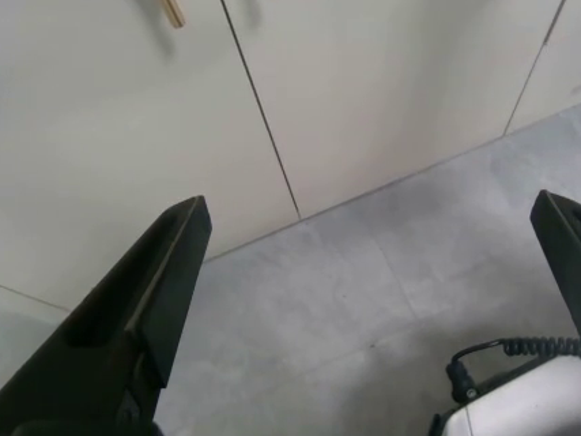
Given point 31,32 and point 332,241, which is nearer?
point 31,32

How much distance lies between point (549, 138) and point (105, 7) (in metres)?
0.86

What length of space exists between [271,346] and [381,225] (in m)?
0.31

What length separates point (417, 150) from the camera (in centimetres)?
69.6

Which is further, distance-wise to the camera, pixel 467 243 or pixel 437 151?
pixel 467 243

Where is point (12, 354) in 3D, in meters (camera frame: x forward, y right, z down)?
(0.631, -0.374, 0.186)

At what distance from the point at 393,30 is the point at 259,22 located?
153mm

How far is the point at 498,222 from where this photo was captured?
32.35 inches

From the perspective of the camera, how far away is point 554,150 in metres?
0.86

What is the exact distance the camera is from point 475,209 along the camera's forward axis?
836 mm

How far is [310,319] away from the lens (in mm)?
803

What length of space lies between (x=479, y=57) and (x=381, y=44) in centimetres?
16.6

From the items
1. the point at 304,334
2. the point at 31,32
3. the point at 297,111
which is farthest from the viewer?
the point at 304,334

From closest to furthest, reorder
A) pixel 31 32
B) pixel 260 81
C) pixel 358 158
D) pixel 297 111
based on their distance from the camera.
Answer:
pixel 31 32
pixel 260 81
pixel 297 111
pixel 358 158

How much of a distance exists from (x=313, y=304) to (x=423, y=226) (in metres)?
0.26

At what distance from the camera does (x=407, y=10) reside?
444mm

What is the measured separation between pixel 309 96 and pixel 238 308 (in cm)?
46.1

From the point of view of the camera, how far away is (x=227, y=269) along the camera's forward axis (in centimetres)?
86.1

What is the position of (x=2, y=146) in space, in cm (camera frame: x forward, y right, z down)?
(42.3, -25.6, -6.4)

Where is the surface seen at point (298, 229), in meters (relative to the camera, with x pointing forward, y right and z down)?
(0.873, 0.017, 0.023)

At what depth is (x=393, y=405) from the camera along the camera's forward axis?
728 mm

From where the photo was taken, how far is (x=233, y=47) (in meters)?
0.41
